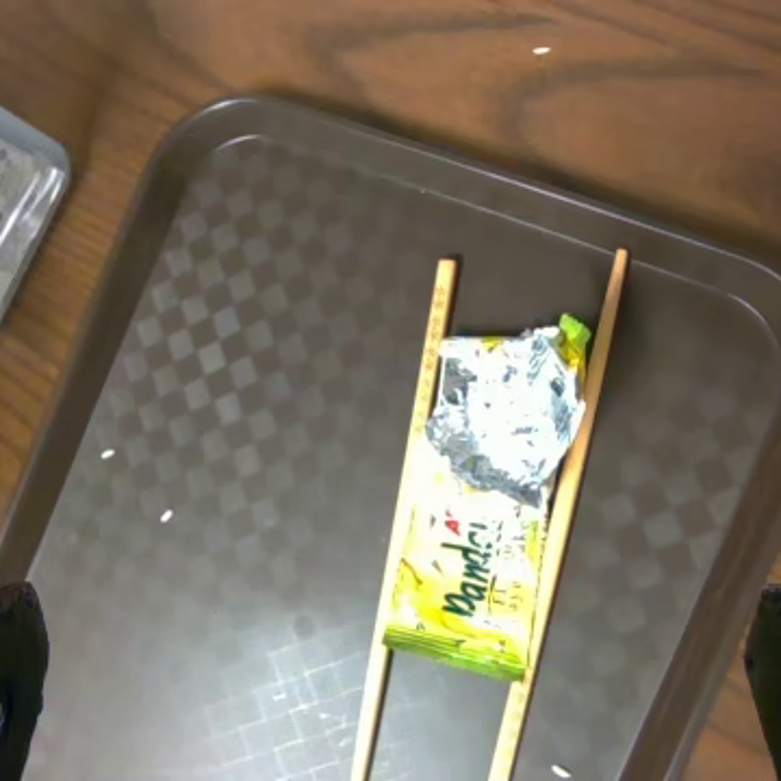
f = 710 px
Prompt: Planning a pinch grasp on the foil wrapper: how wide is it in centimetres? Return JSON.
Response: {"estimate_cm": 5.4}

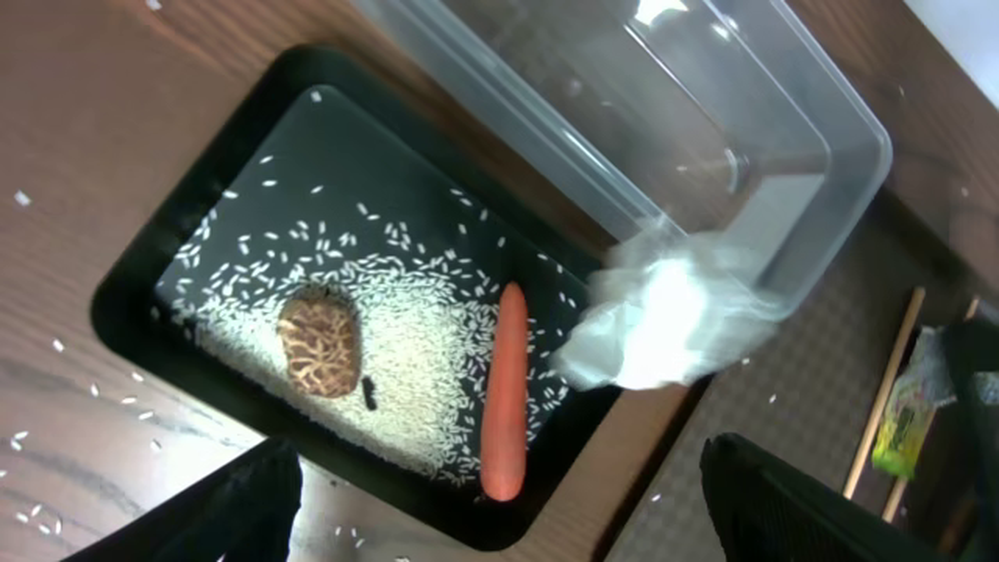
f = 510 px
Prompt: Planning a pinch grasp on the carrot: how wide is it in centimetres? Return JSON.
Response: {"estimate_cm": 2.4}

